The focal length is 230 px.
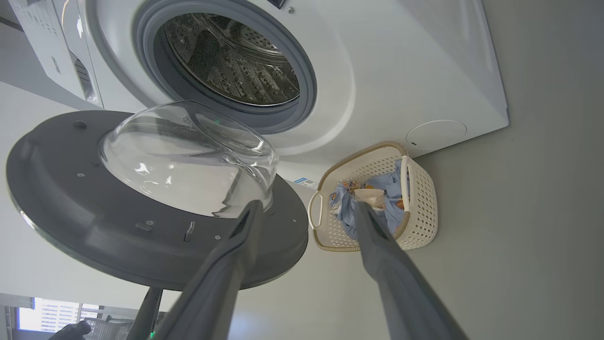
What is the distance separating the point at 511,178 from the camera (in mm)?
388

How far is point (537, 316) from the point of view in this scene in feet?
0.995

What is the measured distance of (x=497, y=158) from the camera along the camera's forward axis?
0.416 m

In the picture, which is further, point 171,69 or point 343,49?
point 171,69

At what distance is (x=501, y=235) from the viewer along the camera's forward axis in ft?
1.223

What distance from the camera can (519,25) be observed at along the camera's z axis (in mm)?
457

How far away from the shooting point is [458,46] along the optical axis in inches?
13.17

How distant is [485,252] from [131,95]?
73.4 centimetres

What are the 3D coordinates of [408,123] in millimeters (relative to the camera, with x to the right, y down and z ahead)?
(192, -80, 422)

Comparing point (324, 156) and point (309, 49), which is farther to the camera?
point (324, 156)

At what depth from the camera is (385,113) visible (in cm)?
40.8

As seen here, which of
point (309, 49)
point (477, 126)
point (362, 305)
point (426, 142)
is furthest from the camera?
point (362, 305)

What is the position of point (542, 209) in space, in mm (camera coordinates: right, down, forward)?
(361, 62, 340)

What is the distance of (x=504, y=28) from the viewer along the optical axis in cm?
48.1

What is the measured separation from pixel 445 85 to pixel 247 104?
0.422 m

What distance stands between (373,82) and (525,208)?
12.18 inches

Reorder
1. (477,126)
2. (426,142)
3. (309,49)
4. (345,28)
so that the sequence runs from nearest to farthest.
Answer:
(345,28)
(309,49)
(477,126)
(426,142)

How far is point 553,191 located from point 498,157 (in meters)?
0.098

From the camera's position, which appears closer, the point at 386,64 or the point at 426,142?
the point at 386,64

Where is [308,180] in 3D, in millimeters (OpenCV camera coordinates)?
(23, 39, 761)

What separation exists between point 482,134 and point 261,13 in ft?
1.361

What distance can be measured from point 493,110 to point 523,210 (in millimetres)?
164

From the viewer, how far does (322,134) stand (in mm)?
526
